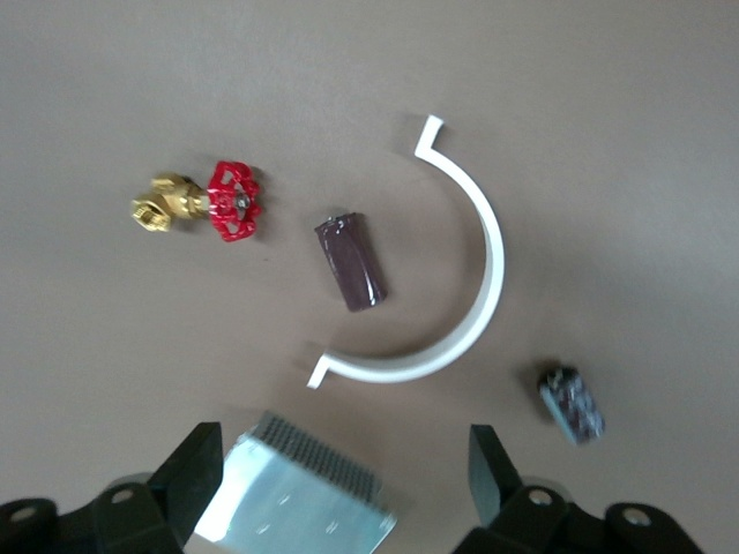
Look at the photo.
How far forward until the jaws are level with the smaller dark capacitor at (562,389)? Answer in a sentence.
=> The axial distance from the jaws to the smaller dark capacitor at (562,389) is 14 centimeters.
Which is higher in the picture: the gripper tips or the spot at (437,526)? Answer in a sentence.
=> In the picture, the gripper tips appear higher than the spot at (437,526).
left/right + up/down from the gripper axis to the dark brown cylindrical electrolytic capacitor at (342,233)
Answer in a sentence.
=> The alignment correction needed for the dark brown cylindrical electrolytic capacitor at (342,233) in the gripper's frame is 1 centimeter left and 8 centimeters up.
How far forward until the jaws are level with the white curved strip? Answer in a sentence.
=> The axial distance from the jaws to the white curved strip is 15 centimeters.
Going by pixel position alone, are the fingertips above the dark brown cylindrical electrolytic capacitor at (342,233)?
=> No.
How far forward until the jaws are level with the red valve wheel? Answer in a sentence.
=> The axial distance from the jaws to the red valve wheel is 12 centimeters.
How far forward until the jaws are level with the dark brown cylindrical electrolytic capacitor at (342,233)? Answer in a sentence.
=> The axial distance from the jaws to the dark brown cylindrical electrolytic capacitor at (342,233) is 14 centimeters.
